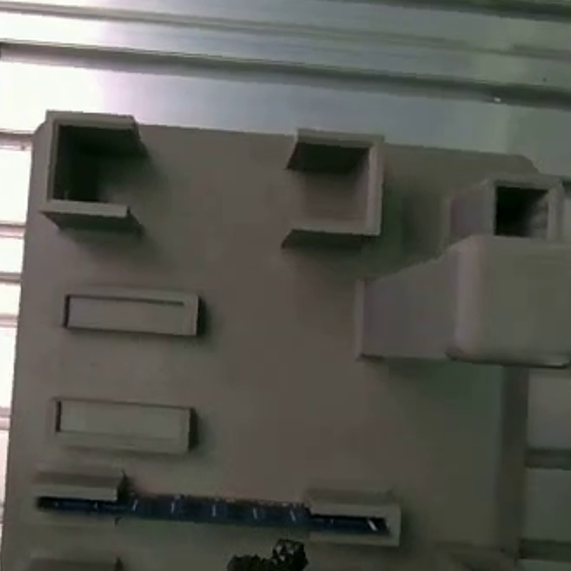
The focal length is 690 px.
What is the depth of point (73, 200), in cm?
27.6
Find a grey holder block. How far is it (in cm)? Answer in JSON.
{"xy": [497, 299], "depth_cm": 15.3}
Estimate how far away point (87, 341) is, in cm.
28.7
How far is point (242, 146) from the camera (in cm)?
29.1
